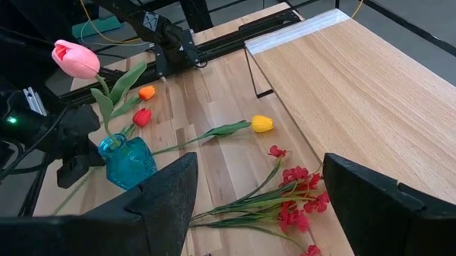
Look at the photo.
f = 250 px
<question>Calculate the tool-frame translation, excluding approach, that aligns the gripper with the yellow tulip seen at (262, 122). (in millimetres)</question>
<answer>Move the gripper 31 millimetres right and 123 millimetres down.</answer>
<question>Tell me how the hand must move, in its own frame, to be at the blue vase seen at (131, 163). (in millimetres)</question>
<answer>In the tool frame, the offset from the fingertips to the blue vase seen at (131, 163) is 196 millimetres left, 159 millimetres down and 264 millimetres forward.</answer>
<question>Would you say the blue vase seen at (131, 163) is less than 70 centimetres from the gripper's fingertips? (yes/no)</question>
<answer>Yes</answer>
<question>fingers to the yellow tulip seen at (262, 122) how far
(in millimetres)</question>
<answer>It measures 385 millimetres.</answer>
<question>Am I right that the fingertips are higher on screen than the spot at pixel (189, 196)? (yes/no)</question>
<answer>Yes.</answer>
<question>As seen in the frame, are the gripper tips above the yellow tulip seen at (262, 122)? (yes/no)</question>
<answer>No.</answer>
